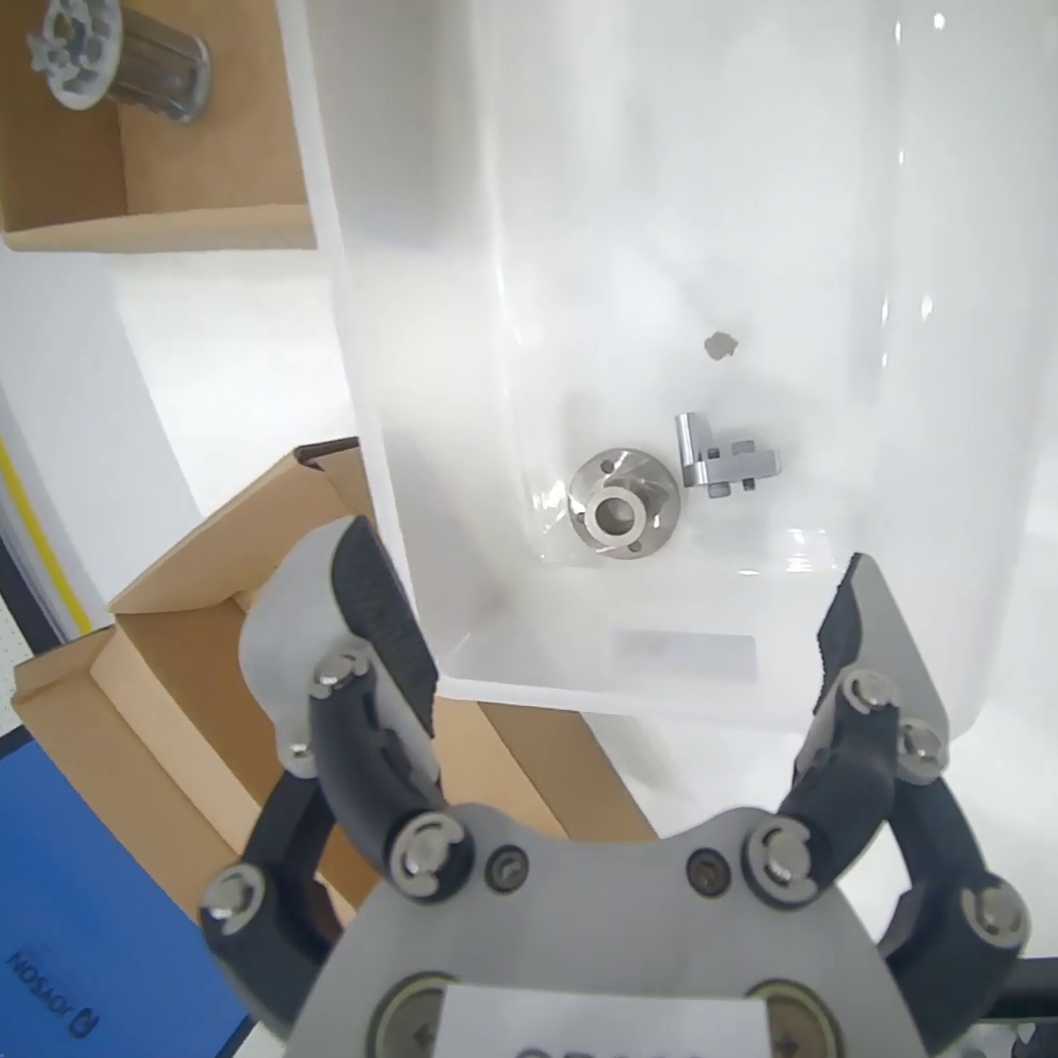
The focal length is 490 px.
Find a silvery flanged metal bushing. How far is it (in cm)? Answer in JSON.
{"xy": [625, 500], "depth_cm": 22.1}
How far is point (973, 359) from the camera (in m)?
0.183
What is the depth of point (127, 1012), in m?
1.452
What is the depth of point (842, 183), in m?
0.174
